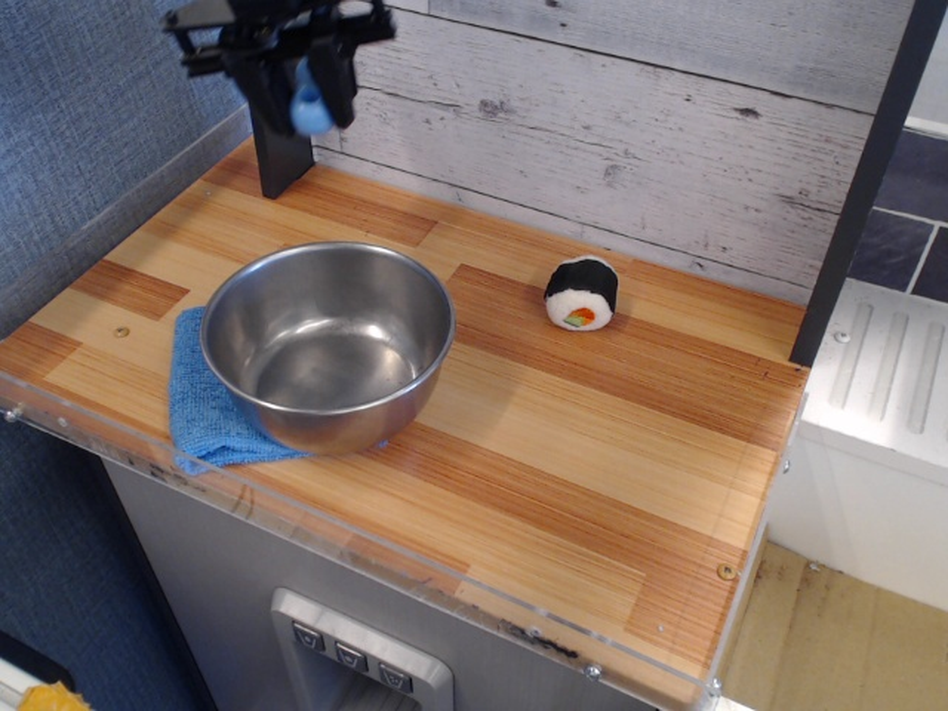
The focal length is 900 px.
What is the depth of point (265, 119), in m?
0.432
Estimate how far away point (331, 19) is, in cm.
39.8
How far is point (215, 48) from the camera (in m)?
0.415
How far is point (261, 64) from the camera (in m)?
0.409
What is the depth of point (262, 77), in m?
0.413
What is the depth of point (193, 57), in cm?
41.5
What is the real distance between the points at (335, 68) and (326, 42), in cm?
1.4
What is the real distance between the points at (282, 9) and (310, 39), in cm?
2.0
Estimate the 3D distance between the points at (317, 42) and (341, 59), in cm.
1.3
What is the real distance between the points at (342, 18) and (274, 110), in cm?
5.4
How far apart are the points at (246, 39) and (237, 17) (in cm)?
2.2
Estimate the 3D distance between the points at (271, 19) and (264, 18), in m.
0.003
